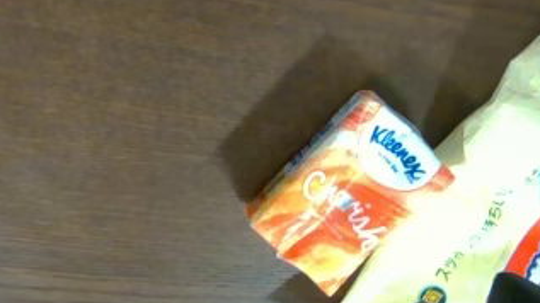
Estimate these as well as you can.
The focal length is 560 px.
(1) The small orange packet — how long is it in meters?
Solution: 0.08
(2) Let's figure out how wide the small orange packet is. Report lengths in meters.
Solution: 0.05
